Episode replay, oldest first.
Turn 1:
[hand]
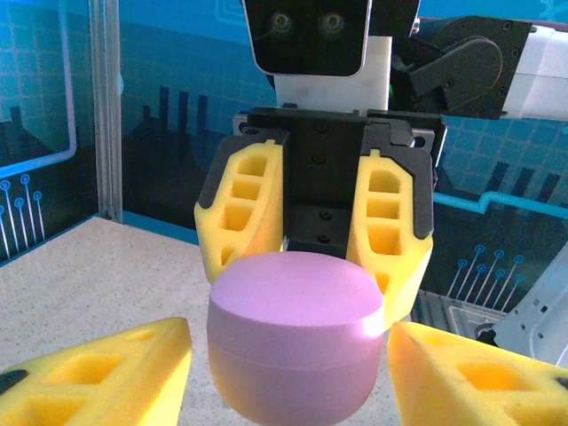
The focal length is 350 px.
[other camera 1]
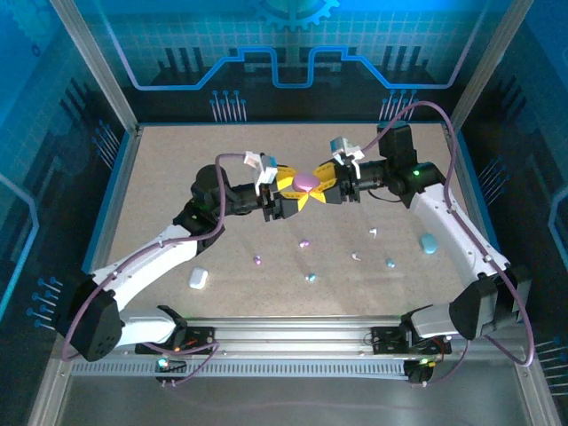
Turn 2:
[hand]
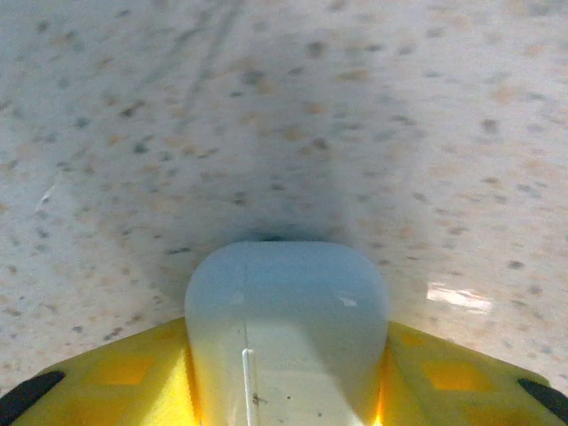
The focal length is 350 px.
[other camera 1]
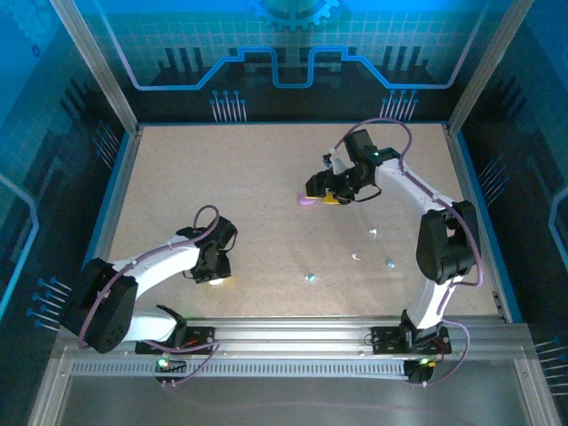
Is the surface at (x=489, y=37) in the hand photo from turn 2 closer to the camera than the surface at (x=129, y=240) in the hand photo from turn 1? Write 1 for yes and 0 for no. 1
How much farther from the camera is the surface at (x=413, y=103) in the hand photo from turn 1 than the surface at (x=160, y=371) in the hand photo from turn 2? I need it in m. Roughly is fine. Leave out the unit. 0.14
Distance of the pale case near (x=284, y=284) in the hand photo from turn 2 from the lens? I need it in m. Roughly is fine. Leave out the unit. 0.07
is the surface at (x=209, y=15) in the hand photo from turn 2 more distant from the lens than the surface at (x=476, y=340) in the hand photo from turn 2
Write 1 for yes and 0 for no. 0
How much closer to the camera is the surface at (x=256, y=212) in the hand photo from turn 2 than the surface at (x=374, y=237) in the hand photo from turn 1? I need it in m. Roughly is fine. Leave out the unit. 0.03
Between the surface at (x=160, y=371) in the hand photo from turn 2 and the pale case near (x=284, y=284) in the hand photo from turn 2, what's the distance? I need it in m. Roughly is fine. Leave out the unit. 0.03
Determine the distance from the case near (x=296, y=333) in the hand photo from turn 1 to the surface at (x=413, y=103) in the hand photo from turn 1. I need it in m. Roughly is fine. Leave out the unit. 0.17
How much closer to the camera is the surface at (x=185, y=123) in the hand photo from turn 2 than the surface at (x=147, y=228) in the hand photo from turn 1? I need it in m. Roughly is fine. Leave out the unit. 0.72
